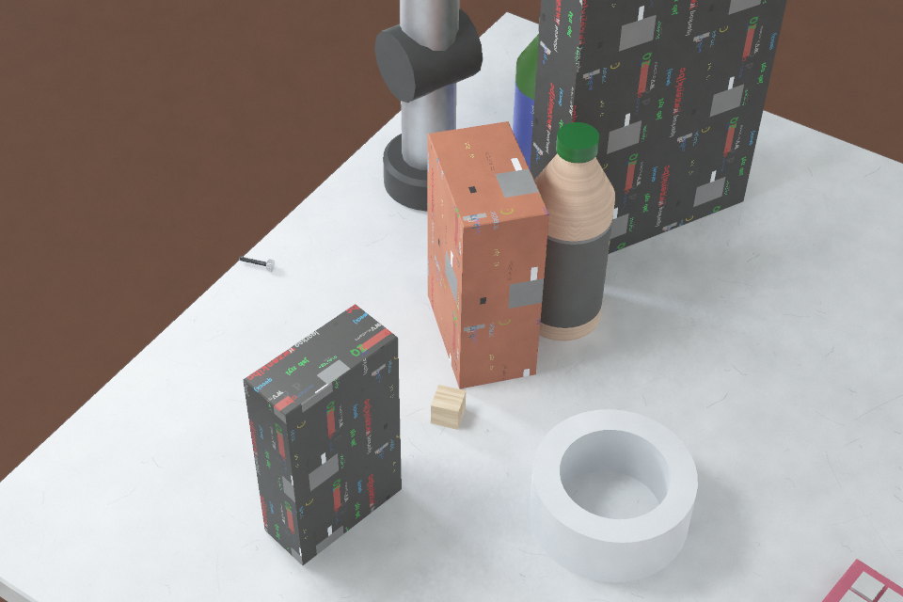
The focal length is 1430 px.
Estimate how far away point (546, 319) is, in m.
1.109
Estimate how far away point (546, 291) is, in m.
1.088
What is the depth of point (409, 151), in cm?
120.1
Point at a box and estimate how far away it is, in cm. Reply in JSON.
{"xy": [326, 432], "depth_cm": 90.3}
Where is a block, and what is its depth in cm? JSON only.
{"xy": [448, 406], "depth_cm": 104.8}
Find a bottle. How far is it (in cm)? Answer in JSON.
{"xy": [575, 234], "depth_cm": 103.9}
